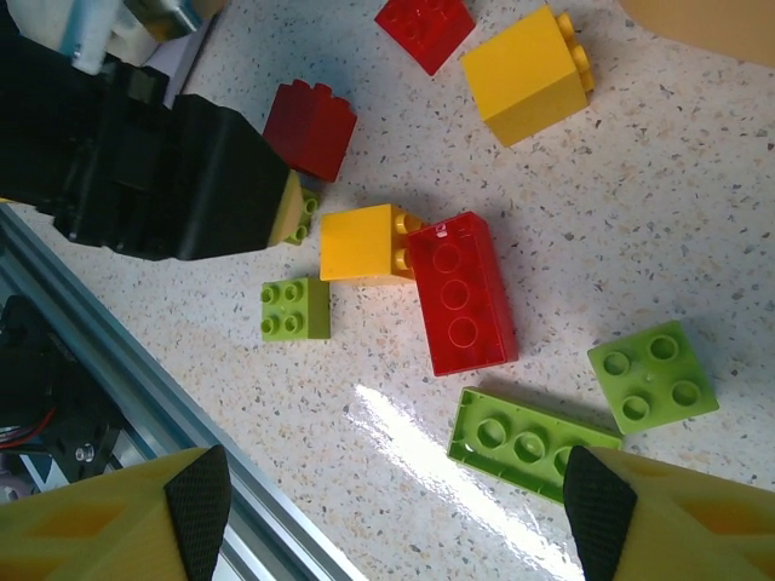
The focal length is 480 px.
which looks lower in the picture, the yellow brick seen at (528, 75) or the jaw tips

The jaw tips are lower in the picture.

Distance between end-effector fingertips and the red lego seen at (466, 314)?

Around 4 inches to the red lego seen at (466, 314).

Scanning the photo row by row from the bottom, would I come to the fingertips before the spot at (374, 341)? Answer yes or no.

Yes.

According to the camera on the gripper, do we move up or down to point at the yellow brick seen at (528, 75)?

It has to go up to point at the yellow brick seen at (528, 75).

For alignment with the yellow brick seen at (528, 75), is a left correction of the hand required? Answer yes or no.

No.

